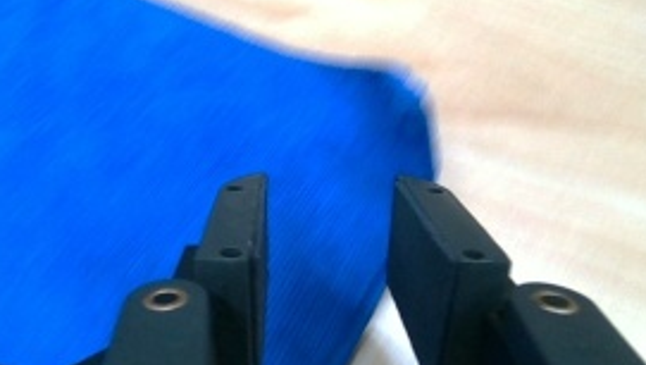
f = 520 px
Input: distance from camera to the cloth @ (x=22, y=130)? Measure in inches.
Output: 6.2in.
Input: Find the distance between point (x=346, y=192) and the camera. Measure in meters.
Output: 0.144m.
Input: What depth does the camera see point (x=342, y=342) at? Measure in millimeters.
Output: 121mm.
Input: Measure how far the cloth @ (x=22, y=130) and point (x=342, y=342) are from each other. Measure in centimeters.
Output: 11.9cm.
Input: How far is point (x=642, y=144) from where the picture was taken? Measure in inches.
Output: 6.3in.
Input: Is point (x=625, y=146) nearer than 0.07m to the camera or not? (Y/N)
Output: N.
